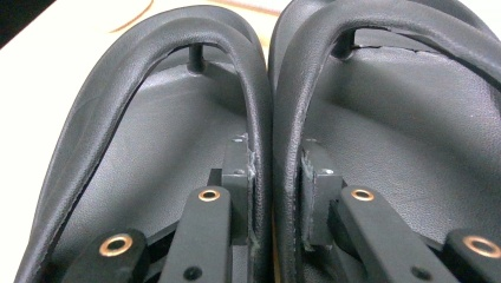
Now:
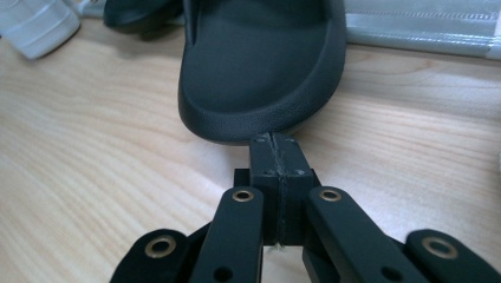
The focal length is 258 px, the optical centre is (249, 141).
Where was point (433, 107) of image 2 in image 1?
out of view
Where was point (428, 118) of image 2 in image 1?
out of view
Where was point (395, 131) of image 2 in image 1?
out of view
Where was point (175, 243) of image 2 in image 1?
on the gripper
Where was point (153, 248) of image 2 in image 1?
on the gripper
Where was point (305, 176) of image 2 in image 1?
on the gripper
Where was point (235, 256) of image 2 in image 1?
on the gripper
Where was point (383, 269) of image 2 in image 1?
on the gripper
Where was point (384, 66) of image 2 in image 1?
out of view
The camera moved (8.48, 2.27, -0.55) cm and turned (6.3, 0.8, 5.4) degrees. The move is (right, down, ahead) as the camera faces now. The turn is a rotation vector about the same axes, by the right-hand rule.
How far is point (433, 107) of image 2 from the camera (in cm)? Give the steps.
Match in image 1: out of view, so can't triangulate
Estimated depth ~ 13.1 cm
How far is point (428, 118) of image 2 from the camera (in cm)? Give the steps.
Match in image 1: out of view, so can't triangulate
Estimated depth ~ 12.9 cm
